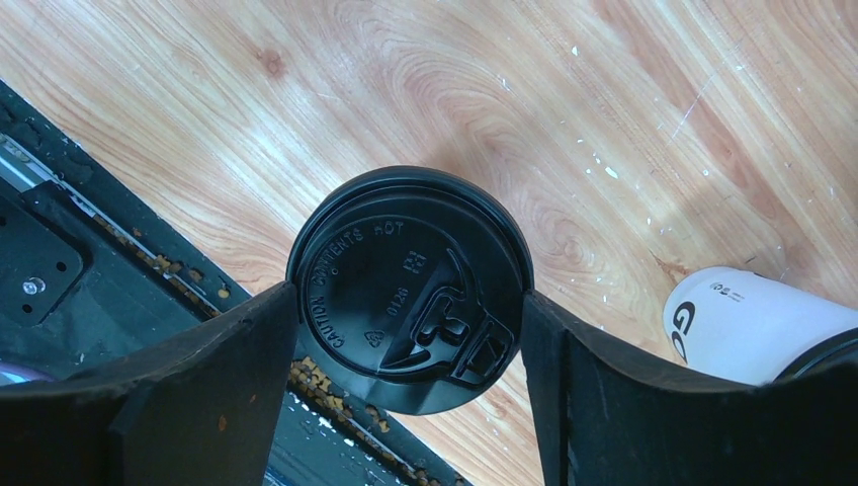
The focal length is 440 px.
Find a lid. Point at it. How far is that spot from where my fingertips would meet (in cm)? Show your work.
Where the fingertips would meet: at (407, 293), depth ≈ 14.9 cm
Lid: at (409, 272), depth ≈ 14.2 cm
Forward = object depth - fingertip depth = 14.2 - 14.9 = -0.7 cm
Right of the fingertips ≈ 0.1 cm
Down from the fingertips ≈ -0.7 cm
Total distance = sqrt(forward^2 + right^2 + down^2) = sqrt((-0.7)^2 + 0.1^2 + (-0.7)^2) = 1.0 cm
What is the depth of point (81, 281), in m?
0.272
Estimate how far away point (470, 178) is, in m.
0.250
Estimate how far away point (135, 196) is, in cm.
27.4
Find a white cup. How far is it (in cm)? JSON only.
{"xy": [746, 323], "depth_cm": 20.4}
